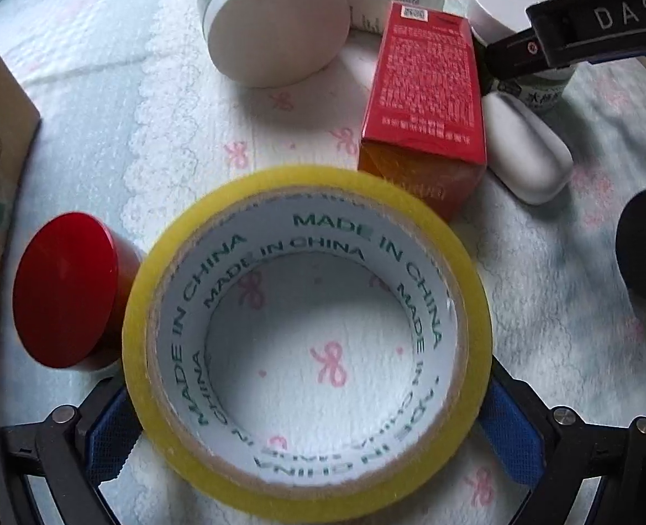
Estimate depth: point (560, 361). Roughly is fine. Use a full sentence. Point (560, 361) sits 10 cm from the camera.
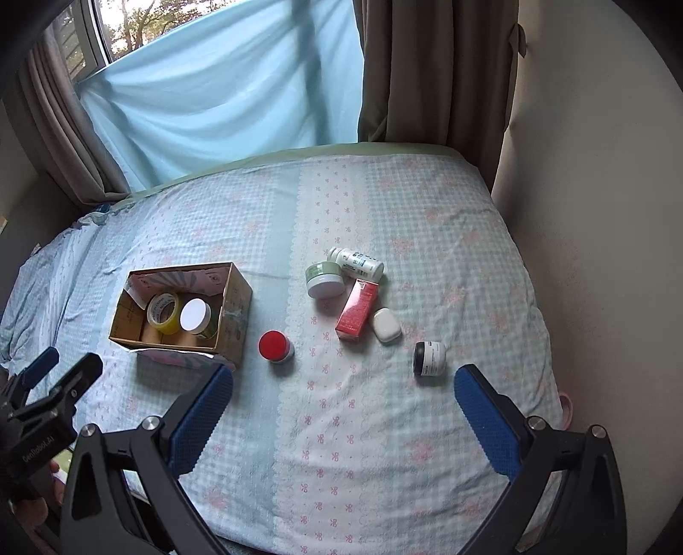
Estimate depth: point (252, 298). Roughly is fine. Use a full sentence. Point (252, 298) sits 51 cm from the camera.
